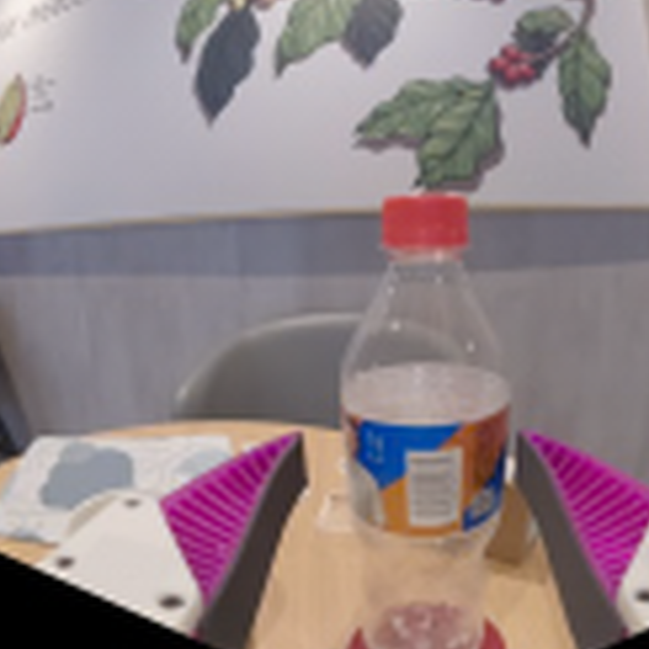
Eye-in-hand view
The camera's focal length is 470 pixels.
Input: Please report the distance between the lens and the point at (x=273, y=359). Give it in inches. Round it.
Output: 45 in.
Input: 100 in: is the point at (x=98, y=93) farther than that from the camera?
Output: No.
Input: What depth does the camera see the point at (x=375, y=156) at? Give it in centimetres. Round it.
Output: 113 cm.
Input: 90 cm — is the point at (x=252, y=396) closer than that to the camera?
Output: No.
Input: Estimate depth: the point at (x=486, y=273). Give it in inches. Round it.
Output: 46 in.
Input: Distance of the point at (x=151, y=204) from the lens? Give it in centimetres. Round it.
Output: 128 cm.
